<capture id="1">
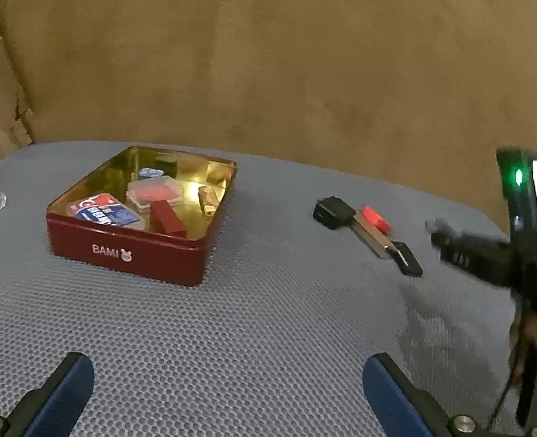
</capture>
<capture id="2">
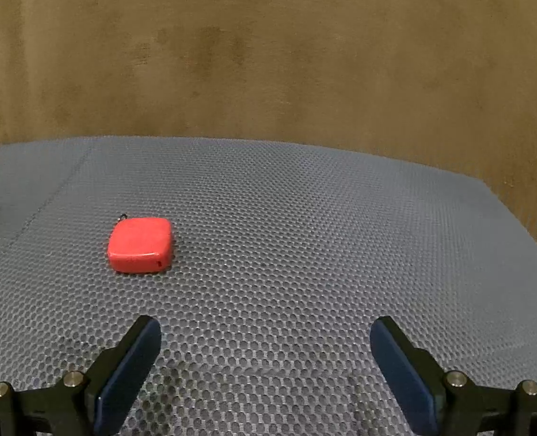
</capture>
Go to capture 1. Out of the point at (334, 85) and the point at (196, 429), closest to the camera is the point at (196, 429).
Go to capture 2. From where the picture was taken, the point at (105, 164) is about 11.4 in away.
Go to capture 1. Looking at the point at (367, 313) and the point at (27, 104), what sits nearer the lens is the point at (367, 313).
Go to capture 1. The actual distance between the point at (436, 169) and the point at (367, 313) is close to 22.1 in.
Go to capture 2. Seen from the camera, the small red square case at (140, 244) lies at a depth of 6.9 in.
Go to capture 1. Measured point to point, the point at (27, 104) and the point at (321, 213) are 25.6 in apart.
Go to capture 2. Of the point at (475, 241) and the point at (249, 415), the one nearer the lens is the point at (249, 415).
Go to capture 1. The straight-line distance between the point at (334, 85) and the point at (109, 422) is 25.7 in.
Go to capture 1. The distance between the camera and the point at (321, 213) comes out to 18.5 in.
